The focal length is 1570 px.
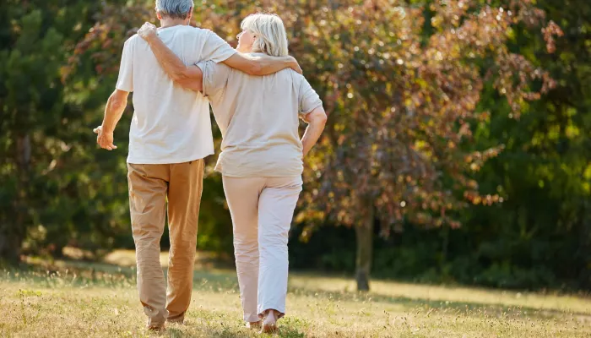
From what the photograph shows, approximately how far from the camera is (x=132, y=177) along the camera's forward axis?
859cm

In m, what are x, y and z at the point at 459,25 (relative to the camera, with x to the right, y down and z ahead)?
(2.43, -2.11, 23.23)

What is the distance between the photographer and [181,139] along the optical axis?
8.46 metres

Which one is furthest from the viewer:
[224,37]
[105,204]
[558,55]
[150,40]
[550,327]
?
[558,55]

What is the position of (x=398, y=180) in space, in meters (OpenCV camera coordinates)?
(1.24, 0.14, 18.95)

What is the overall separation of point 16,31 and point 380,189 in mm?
5412

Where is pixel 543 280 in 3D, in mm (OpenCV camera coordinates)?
(4504, 2018, 28583)

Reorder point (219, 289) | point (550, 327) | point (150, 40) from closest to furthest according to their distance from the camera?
point (150, 40), point (550, 327), point (219, 289)

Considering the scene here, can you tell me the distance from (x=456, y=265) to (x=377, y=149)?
12.3m

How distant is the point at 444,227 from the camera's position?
99.3 feet

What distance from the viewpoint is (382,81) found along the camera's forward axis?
19.3 metres

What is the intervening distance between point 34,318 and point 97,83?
12.9 meters

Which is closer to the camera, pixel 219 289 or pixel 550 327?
pixel 550 327

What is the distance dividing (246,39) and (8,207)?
12.8m

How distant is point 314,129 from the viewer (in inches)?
353

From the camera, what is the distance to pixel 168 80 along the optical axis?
843 cm

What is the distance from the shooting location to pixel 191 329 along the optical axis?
858 centimetres

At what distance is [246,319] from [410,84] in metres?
10.9

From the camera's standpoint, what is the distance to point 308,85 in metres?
8.94

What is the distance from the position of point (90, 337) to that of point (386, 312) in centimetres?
361

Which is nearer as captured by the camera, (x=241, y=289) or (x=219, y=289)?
(x=241, y=289)

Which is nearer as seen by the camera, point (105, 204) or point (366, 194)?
point (366, 194)

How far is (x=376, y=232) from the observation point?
3289 cm
